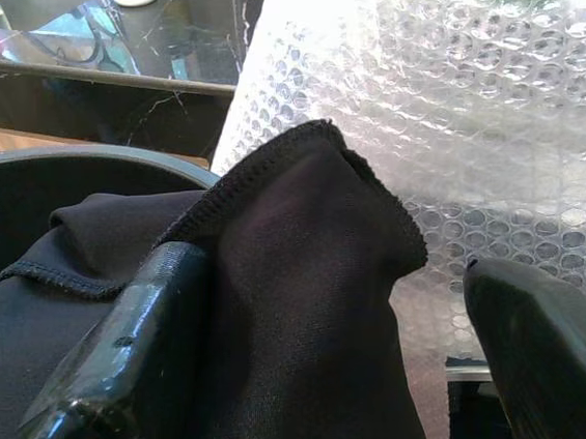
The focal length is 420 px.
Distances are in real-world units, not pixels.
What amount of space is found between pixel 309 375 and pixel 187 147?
0.42 meters

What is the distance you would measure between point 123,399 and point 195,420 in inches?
1.18

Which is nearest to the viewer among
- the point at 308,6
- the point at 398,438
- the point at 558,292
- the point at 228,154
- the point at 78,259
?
the point at 558,292

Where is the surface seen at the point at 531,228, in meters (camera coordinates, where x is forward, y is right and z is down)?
(0.163, 0.094, 0.003)

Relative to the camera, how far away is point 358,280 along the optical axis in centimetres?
9.1

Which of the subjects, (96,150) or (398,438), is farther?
(96,150)

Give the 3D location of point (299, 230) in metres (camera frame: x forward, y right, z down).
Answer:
(0.092, 0.001, 0.002)

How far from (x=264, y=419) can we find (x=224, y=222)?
0.141ft

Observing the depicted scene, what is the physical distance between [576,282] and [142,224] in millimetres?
159

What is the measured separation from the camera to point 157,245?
3.90 inches

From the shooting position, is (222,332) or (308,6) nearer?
(222,332)

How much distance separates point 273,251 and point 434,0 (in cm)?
10.8

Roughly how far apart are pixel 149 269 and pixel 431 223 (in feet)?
0.43

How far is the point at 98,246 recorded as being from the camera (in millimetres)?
129

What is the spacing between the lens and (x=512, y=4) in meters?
0.13

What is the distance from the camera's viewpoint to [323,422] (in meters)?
0.08

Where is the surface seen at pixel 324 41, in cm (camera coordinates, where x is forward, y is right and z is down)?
(17.1, 1.3, -7.2)

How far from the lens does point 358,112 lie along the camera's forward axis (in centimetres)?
17.5

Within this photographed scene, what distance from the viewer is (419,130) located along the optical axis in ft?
0.54

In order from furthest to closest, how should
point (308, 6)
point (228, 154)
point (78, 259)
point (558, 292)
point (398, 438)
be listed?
point (228, 154), point (308, 6), point (78, 259), point (398, 438), point (558, 292)

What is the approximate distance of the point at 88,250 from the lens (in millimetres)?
129

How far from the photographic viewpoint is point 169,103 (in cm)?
44.2

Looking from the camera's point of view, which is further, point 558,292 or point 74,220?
point 74,220
